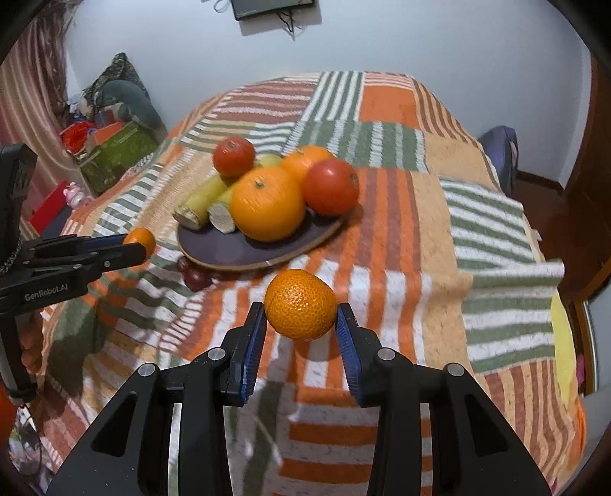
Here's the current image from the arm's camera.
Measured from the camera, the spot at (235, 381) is 6.8cm away.
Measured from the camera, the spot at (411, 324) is 14.8cm away.
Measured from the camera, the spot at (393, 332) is 14.9cm away.
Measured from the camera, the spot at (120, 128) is 101.2cm away.
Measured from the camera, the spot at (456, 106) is 88.8cm away.
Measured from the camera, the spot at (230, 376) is 6.9cm away.
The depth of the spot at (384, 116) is 34.6cm.
